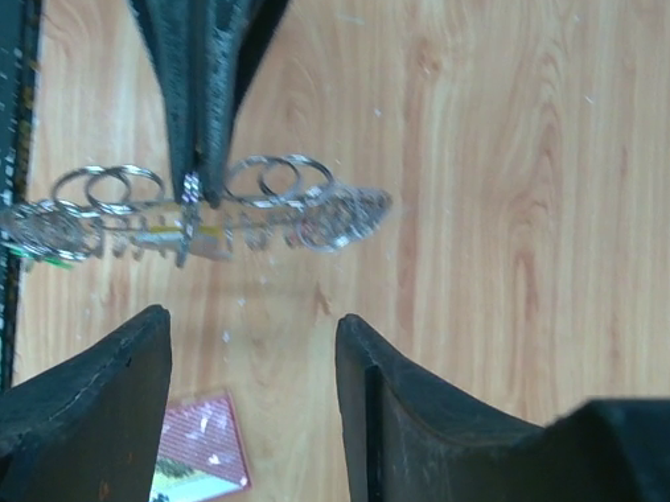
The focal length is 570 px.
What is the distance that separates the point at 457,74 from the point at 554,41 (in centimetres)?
8.7

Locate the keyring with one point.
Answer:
[116,225]

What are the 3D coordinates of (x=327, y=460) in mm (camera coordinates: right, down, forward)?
(-6, 148, 402)

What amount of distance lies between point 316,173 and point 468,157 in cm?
11.8

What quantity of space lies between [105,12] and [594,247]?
40.2 cm

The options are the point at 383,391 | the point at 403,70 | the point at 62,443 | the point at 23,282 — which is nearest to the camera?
the point at 62,443

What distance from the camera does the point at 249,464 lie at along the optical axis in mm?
387

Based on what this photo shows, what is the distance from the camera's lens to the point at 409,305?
1.386 ft

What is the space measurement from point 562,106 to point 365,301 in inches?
8.68

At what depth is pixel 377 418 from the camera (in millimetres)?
87

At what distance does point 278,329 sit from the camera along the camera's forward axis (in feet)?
1.298

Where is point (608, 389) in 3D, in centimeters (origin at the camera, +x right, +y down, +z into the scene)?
(21.2, 10.8, 46.4)

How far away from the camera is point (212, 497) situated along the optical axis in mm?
360

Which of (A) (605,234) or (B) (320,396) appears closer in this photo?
(B) (320,396)

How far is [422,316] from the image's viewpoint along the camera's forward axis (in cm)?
42.5

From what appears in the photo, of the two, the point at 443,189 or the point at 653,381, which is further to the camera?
the point at 653,381

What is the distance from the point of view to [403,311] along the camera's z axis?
1.381 ft

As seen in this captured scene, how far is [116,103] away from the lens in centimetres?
37.1
